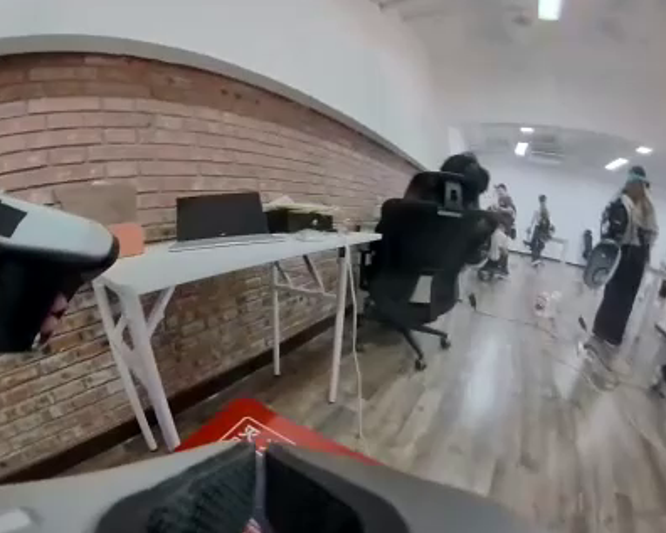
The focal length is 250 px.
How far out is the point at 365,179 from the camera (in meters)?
2.146

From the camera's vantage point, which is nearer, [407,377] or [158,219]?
[158,219]

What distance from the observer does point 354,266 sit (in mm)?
2126

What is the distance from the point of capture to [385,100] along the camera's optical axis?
207.0 cm

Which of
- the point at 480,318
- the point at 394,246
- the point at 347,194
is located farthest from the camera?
the point at 480,318

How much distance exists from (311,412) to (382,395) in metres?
0.369

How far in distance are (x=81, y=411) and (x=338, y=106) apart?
2.009m

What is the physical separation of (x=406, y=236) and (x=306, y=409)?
2.957ft

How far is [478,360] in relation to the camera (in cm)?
154.4

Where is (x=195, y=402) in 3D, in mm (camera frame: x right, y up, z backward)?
(-614, -630, -942)

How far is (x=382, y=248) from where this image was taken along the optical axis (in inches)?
52.77

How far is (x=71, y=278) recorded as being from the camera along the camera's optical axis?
0.106 m

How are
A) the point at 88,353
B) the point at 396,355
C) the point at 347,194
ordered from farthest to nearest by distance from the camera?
the point at 347,194
the point at 396,355
the point at 88,353

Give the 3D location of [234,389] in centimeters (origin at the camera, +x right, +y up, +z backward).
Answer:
(-47.0, -61.0, -109.3)

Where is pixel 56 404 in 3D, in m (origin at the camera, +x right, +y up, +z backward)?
(-0.913, -0.441, -0.439)

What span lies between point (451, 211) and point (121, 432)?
1.607 m

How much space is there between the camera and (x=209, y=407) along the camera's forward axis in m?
0.937

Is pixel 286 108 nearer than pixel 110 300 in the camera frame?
No

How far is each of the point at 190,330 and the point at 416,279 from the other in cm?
109.7

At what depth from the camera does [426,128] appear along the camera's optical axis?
3.046 meters

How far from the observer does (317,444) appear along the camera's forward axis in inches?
10.89

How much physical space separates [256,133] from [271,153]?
13.0 cm

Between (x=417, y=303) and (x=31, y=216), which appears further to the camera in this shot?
(x=417, y=303)
